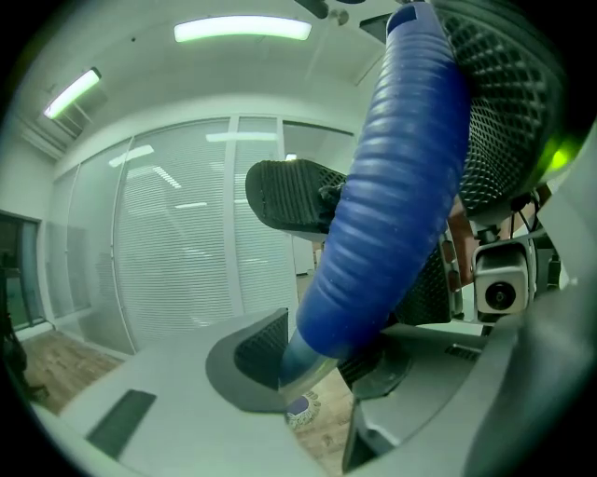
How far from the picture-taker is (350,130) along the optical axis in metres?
1.464

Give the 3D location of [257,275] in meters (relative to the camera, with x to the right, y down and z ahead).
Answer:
(-0.349, 0.305, 1.070)

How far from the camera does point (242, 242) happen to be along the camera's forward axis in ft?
3.475

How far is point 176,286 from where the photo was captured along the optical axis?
879 mm

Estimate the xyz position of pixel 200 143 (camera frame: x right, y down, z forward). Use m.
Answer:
(-0.951, -0.874, 1.001)

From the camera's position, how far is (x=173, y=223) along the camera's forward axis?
0.911 metres

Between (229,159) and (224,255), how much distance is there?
0.829 meters

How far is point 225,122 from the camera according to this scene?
1.075 m

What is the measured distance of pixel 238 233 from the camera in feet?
3.457

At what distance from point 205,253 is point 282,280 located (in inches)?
25.56

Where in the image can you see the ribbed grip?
(392, 187)

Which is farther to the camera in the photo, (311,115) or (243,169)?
(311,115)

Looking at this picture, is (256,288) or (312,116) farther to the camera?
(312,116)

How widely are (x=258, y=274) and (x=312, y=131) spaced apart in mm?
1641

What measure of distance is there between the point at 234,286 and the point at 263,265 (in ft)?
0.942

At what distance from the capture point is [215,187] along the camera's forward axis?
3.364 ft

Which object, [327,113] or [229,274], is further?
[327,113]

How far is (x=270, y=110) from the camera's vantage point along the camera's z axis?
1.196m
